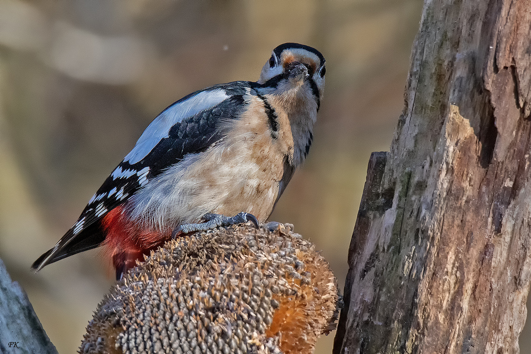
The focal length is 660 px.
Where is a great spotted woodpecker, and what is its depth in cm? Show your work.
Location: (204, 162)
Edge pixels: (36, 270), (325, 68)
Size in pixels = sqrt((325 - 36)^2 + (270 - 68)^2) = 353 px
Actual size: about 20.0 cm
Distance = focal length * actual size / size in pixels = 660 * 20.0 / 353 = 37.4 cm
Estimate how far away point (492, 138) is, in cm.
27.1
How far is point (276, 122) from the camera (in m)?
0.373
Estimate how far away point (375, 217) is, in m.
0.295
